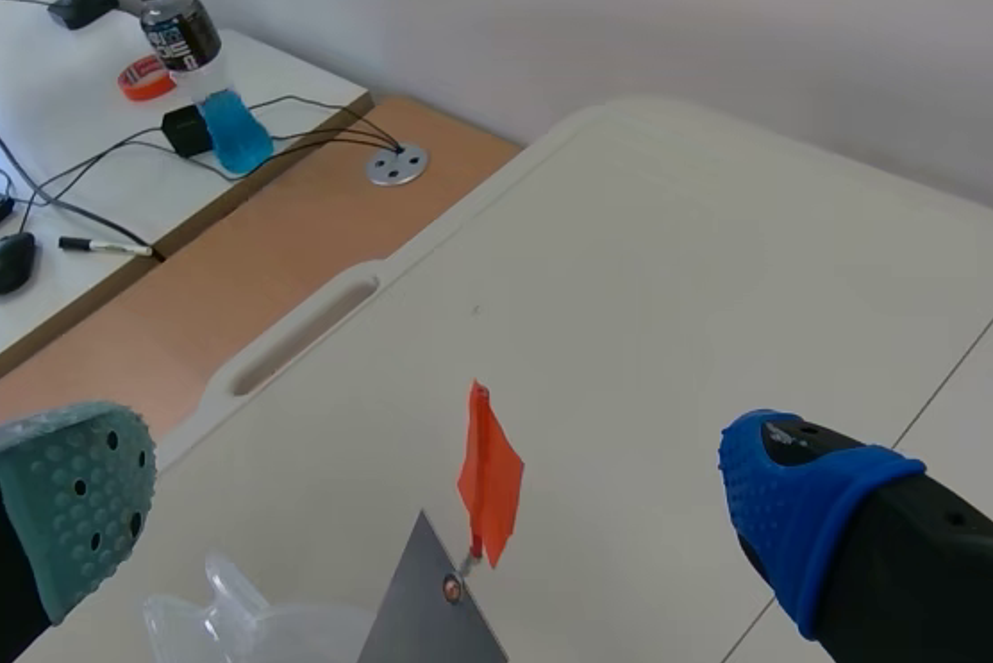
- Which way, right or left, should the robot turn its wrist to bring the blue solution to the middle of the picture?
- Left.
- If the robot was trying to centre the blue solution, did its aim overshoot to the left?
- No.
